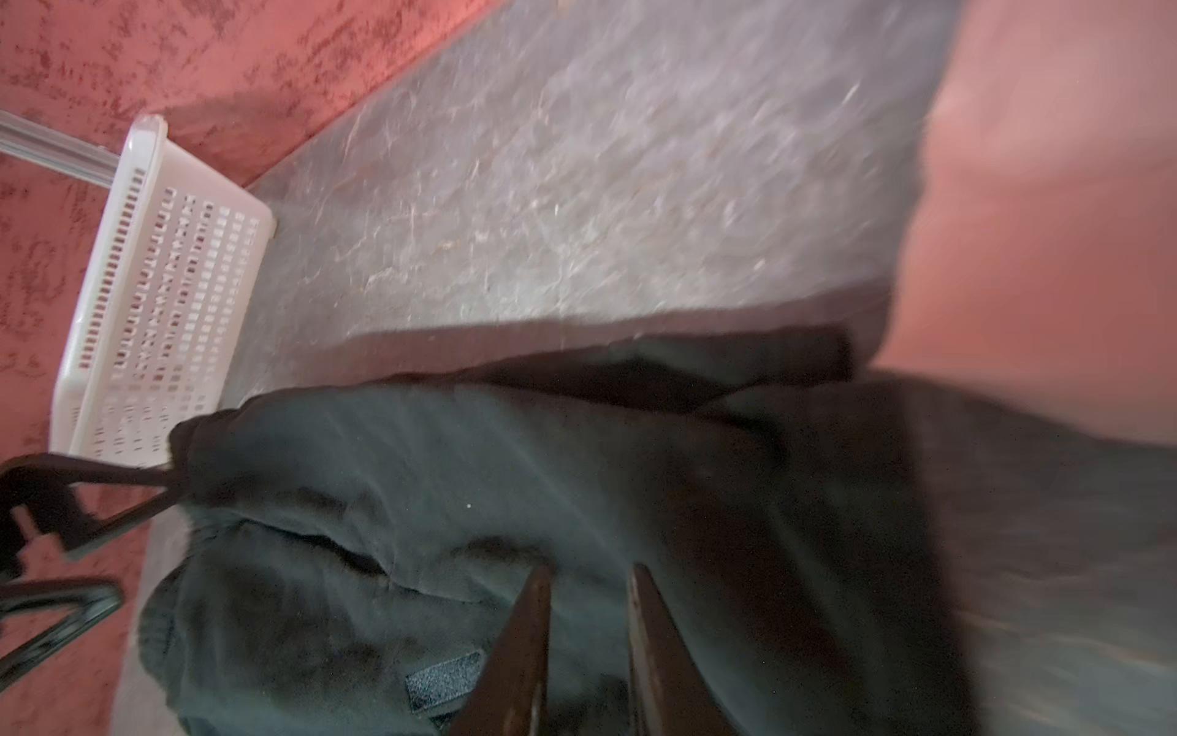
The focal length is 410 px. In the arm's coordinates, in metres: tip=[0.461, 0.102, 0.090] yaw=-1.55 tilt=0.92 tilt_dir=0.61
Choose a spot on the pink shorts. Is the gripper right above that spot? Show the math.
Pink shorts: pixel (1051, 223)
Where the gripper would land: (656, 562)
Error right in the image: about 0.100 m
Error up in the image: about 0.073 m
Image right, in the arm's axes = (cos(yaw), sin(yaw)) = (cos(-1.55), sin(-1.55)) = (0.021, -1.000)
Image up, in the arm's axes = (-sin(yaw), cos(yaw)) = (1.000, 0.021)
Move = error right * image right + error up * image up = 0.100 * (0.021, -1.000) + 0.073 * (1.000, 0.021) = (0.075, -0.098) m
Goal = tip + move = (0.461, 0.102) + (0.075, -0.098) = (0.536, 0.004) m
Length of the move = sqrt(0.075^2 + (-0.098)^2) = 0.123 m
Lined up (within 0.02 m)? 0.123 >= 0.02, so no
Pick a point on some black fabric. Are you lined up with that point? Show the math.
Black fabric: pixel (445, 477)
Where the gripper would land: (656, 562)
Error right in the image: about -0.104 m
Error up in the image: about 0.023 m
Image right, in the arm's axes = (cos(yaw), sin(yaw)) = (cos(-1.55), sin(-1.55)) = (0.021, -1.000)
Image up, in the arm's axes = (-sin(yaw), cos(yaw)) = (1.000, 0.021)
Move = error right * image right + error up * image up = -0.104 * (0.021, -1.000) + 0.023 * (1.000, 0.021) = (0.021, 0.104) m
Goal = tip + move = (0.461, 0.102) + (0.021, 0.104) = (0.482, 0.206) m
Length of the move = sqrt(0.021^2 + 0.104^2) = 0.106 m
Lined up (within 0.02 m)? 0.106 >= 0.02, so no
